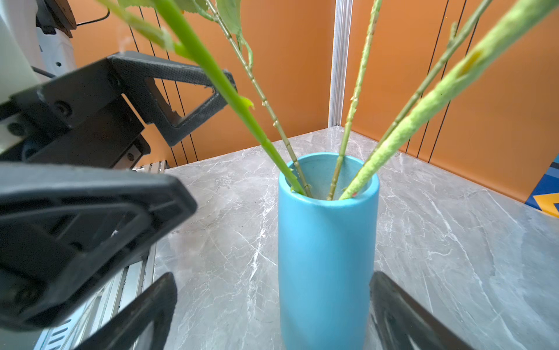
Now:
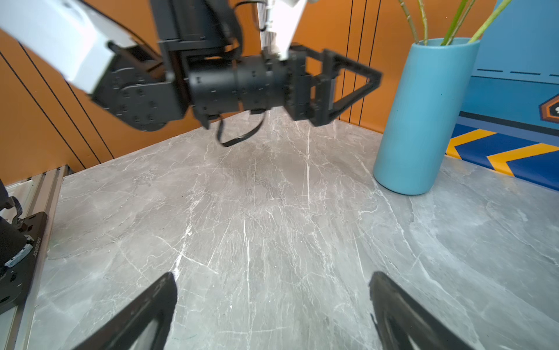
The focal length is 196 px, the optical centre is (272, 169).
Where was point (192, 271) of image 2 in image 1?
[268, 268]
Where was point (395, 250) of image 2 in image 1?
[472, 301]
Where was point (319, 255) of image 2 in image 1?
hidden
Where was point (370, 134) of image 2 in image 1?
[442, 173]
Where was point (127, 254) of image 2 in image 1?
[215, 241]
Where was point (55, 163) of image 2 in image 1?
[158, 157]
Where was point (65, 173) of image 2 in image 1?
[164, 167]
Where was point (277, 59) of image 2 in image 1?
moved
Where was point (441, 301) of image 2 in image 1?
out of view
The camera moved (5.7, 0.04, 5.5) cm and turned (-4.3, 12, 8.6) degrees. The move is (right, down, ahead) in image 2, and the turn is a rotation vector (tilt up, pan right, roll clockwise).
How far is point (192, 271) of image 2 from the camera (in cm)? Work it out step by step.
Match in image 1: (268, 268)
Lens distortion: small, but non-square pixels can throw off triangulation
Depth by eye ≈ 27.4 cm
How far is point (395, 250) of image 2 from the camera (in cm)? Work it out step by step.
Match in image 1: (472, 301)
Lens distortion: small, but non-square pixels can throw off triangulation
Depth by eye ≈ 27.1 cm
